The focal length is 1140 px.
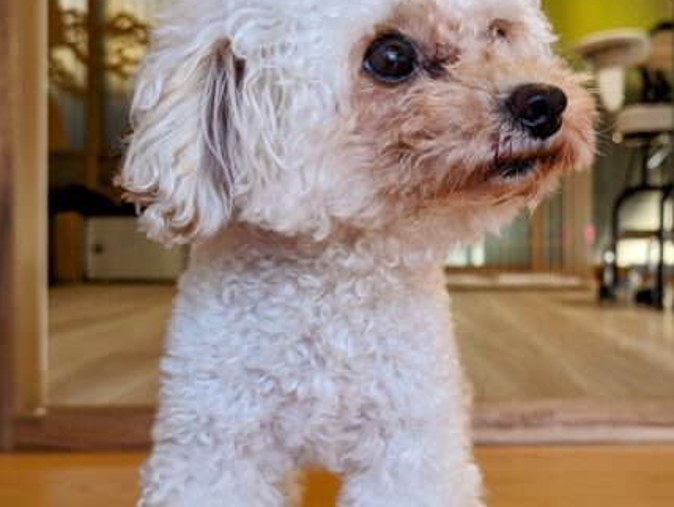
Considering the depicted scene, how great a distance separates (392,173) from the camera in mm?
782

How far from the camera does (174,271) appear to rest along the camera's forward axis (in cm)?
627

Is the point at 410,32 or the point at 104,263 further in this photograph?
the point at 104,263

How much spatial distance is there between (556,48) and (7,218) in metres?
1.26

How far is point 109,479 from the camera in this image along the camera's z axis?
1.77 meters

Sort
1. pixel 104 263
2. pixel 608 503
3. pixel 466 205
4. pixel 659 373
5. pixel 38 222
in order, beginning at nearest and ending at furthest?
pixel 466 205, pixel 608 503, pixel 38 222, pixel 659 373, pixel 104 263

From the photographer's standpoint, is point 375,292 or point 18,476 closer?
point 375,292

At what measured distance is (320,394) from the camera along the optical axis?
818 millimetres

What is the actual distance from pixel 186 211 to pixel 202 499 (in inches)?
7.9

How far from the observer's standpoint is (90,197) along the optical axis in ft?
17.1

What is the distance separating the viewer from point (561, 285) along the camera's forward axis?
6228mm

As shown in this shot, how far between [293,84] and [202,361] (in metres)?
0.20

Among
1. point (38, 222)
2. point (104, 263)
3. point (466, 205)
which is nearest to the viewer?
point (466, 205)

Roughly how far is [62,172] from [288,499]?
368 cm

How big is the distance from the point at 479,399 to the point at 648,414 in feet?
1.16

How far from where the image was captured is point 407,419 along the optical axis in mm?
820

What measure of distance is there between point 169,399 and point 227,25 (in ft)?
0.86

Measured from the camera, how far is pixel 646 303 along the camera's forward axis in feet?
15.6

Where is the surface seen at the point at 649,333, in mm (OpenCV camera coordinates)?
(990, 254, 3533)

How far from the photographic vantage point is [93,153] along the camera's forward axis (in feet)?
18.4

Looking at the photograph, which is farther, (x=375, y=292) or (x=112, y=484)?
(x=112, y=484)

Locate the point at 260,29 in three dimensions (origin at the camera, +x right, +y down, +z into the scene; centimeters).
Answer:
(-5, -15, 80)

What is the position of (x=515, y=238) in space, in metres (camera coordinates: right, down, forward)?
(1.04, -0.09, 6.62)
